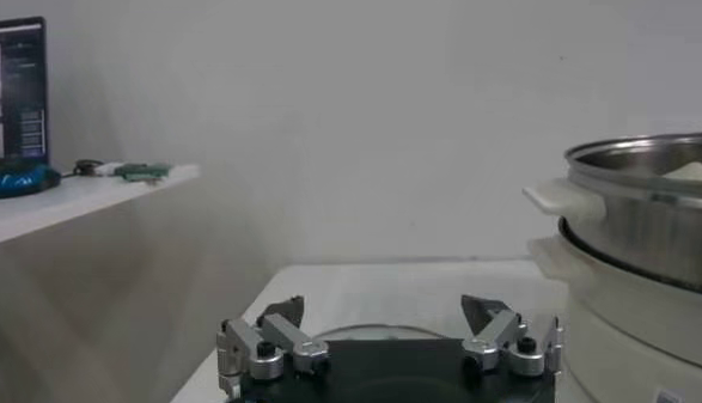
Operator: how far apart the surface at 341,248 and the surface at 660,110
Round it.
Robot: 56 centimeters
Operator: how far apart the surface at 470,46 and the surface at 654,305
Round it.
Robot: 46 centimeters
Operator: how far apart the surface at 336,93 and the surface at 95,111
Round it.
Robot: 47 centimeters
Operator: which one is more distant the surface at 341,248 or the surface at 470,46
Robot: The surface at 341,248
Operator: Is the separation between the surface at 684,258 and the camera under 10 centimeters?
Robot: No
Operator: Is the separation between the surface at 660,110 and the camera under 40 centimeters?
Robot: No
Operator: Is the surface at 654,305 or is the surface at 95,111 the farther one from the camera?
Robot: The surface at 95,111
